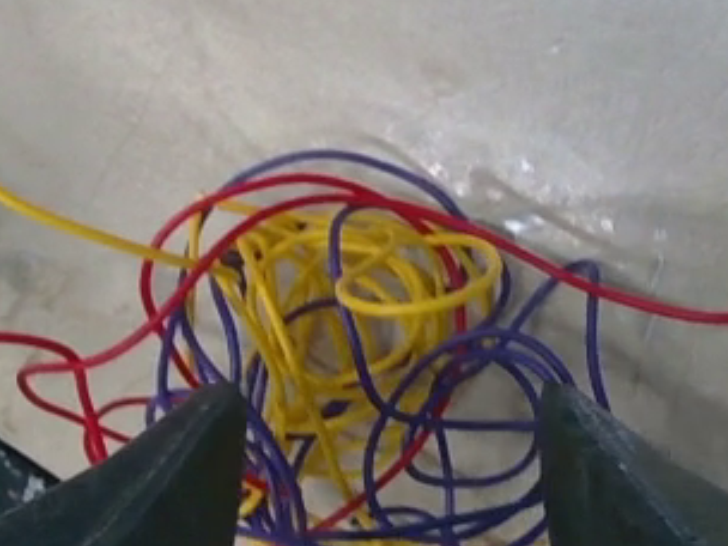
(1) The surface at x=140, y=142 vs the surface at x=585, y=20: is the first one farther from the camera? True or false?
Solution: true
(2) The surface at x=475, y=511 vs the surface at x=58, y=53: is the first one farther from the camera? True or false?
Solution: false
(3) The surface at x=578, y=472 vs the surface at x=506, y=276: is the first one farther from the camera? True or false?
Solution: false
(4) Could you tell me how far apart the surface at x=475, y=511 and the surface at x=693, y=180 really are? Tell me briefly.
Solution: 3.2 inches or so.
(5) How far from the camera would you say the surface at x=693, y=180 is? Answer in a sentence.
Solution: I'd say 6.6 inches.
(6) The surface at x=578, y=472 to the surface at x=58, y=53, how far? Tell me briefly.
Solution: Approximately 7.2 inches.
